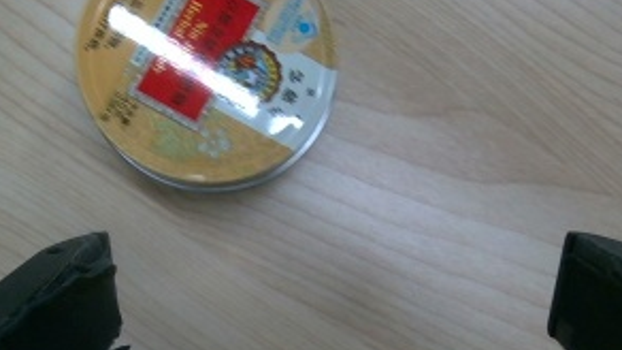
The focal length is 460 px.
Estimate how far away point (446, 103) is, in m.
0.152
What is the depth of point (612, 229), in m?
0.155
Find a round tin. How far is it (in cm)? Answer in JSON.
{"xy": [207, 69], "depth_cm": 12.0}
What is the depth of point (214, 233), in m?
0.141
